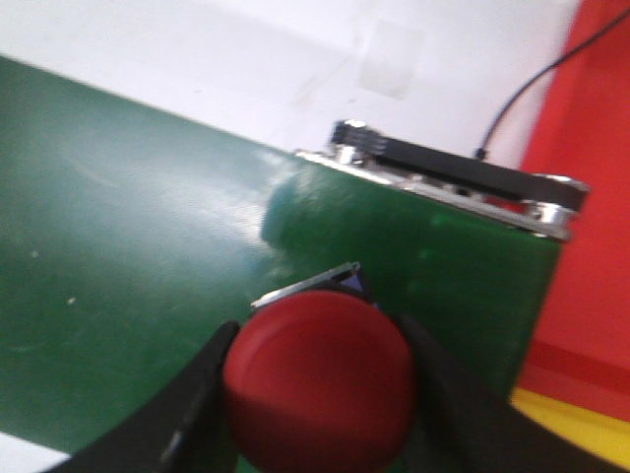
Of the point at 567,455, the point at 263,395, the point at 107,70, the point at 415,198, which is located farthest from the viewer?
the point at 107,70

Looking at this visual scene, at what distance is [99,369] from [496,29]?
0.275m

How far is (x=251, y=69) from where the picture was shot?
281 millimetres

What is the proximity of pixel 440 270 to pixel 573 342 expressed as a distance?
122mm

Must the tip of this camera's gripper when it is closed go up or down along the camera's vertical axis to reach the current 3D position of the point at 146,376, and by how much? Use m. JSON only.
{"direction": "down", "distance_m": 0.033}

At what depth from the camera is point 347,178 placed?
8.26 inches

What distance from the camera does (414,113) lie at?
0.281 metres

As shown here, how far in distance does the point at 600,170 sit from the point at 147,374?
0.873ft

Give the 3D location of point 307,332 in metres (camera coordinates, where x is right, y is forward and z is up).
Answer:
(-0.001, 0.086, -0.019)

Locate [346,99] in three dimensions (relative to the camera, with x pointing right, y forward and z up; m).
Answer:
(0.020, 0.280, 0.073)

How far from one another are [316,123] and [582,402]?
20.2 cm

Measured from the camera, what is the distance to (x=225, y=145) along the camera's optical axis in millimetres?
210

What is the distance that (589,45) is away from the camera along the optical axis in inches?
10.02

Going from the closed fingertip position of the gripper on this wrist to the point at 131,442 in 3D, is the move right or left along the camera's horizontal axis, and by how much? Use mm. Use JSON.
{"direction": "left", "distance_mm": 28}

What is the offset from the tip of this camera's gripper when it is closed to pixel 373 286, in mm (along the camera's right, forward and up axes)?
(24, 94, 5)

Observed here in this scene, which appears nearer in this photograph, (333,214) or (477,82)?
(333,214)

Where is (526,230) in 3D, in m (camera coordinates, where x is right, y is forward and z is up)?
(0.094, 0.213, -0.002)

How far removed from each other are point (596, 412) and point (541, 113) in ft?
0.507

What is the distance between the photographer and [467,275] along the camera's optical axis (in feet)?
0.692

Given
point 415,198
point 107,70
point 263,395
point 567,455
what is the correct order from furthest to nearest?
point 107,70 > point 415,198 > point 263,395 > point 567,455

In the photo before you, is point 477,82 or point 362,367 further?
point 477,82

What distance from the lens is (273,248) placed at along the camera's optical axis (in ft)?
0.689

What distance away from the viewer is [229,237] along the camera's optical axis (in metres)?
0.210

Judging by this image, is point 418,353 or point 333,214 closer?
point 418,353

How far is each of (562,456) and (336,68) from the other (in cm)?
25.1

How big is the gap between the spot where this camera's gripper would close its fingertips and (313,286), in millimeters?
39

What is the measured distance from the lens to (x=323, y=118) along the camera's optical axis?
0.280 meters
